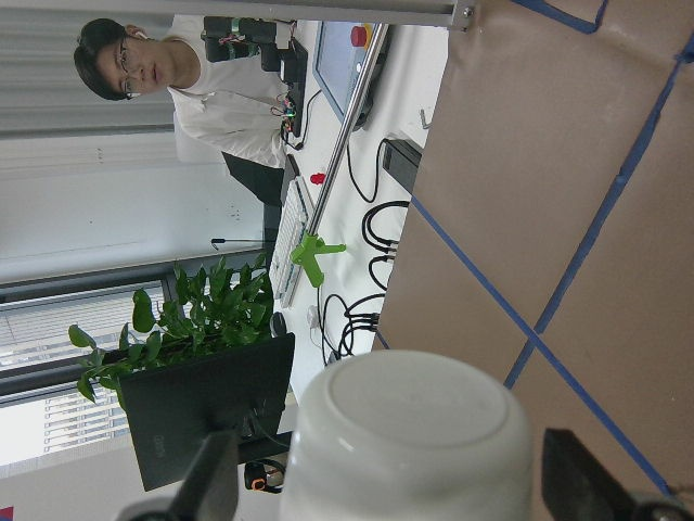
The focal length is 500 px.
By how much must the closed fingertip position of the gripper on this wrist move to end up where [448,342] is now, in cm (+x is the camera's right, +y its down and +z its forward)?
(10.3, 4.1, 43.9)

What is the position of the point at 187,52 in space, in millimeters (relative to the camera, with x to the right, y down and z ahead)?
(-424, -524, 1280)

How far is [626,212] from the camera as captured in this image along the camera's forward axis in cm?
36.0

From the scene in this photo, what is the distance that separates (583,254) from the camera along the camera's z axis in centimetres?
40.0

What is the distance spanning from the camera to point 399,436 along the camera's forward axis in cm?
11.9

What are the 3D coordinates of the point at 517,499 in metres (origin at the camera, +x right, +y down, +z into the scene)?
(0.040, 0.059, 0.123)

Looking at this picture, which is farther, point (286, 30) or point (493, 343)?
point (286, 30)

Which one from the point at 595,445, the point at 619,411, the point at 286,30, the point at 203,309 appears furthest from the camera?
the point at 203,309

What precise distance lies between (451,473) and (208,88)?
1.380m

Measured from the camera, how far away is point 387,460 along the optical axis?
0.378 feet

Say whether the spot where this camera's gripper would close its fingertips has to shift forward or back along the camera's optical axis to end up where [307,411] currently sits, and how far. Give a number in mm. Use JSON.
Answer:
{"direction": "back", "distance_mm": 24}

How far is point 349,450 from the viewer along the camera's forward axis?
0.400 ft

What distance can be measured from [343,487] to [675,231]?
30.9 centimetres

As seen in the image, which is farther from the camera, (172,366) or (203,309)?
(203,309)

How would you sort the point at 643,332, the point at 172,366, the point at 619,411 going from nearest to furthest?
the point at 643,332 < the point at 619,411 < the point at 172,366

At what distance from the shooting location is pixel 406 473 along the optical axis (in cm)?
11.3

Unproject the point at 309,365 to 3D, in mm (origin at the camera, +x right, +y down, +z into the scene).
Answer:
(-117, 289, 1349)

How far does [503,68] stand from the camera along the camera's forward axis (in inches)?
17.56

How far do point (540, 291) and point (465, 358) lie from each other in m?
0.154

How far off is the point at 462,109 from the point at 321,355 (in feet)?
2.797

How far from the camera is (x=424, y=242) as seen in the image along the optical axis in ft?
2.001

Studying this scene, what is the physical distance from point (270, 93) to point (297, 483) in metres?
1.381

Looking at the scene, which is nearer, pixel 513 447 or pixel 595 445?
pixel 513 447

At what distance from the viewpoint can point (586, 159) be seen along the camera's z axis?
38.4cm

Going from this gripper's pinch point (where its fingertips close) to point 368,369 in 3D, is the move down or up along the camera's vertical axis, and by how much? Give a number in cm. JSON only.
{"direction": "up", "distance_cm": 3.0}

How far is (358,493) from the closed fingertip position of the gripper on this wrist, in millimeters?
44

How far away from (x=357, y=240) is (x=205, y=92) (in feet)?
2.227
